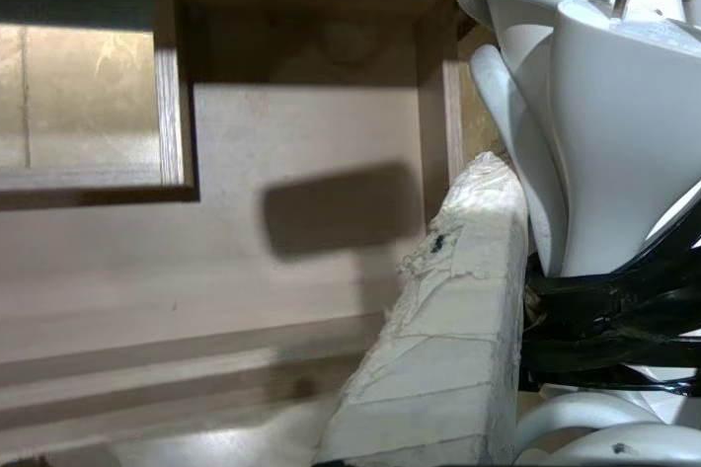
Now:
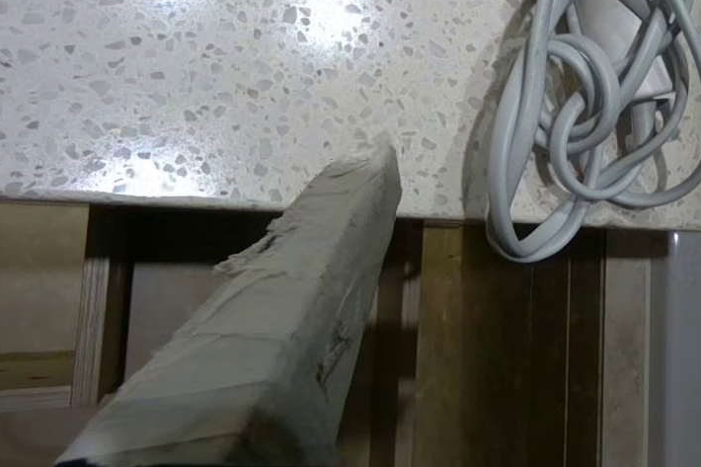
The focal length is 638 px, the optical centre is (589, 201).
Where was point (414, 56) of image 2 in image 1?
out of view
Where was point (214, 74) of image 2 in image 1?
out of view
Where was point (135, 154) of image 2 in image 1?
out of view
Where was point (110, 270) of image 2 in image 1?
[177, 62]
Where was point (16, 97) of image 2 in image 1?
out of view
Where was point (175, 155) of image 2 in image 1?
out of view
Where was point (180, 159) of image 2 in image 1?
out of view
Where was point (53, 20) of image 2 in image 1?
out of view
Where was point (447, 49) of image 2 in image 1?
out of view
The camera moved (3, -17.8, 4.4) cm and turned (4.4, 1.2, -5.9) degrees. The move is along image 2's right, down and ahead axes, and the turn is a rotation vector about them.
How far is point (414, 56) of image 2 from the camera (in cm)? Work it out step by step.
Match in image 1: out of view, so can't triangulate
Depth by eye ≈ 20.7 cm
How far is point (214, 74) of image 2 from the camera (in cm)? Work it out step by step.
Match in image 1: out of view, so can't triangulate
Depth by eye ≈ 17.6 cm
